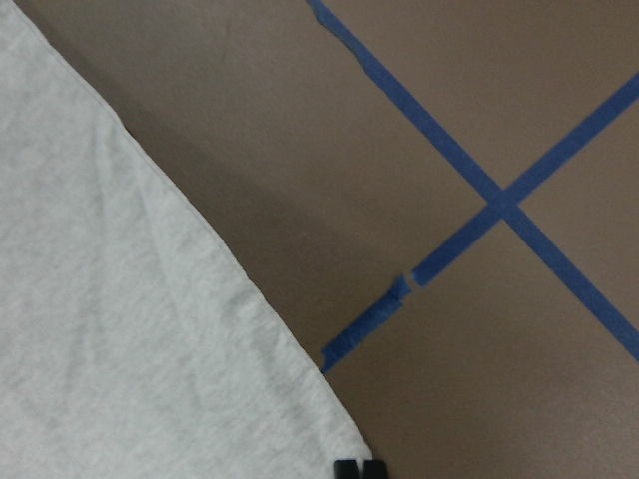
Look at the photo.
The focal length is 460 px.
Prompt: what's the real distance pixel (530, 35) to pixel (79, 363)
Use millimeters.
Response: 293 millimeters

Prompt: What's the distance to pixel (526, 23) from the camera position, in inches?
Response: 9.6 inches

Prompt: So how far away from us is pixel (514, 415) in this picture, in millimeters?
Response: 219 millimeters

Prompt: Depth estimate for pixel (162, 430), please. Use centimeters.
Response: 22.9 centimeters

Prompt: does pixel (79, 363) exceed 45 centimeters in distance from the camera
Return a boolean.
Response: false

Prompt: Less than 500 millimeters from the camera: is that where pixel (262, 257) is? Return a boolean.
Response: true

